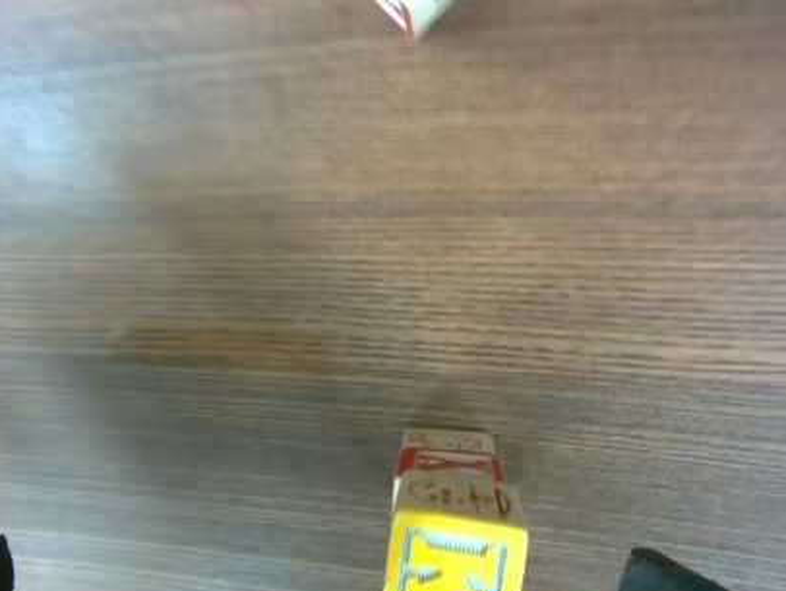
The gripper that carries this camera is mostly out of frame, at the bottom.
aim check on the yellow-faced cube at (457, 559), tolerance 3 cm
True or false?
false
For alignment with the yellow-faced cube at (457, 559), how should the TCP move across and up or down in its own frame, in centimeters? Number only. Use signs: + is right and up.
(3.2, -2.9)
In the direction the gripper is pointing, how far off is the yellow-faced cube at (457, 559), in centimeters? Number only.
3.6
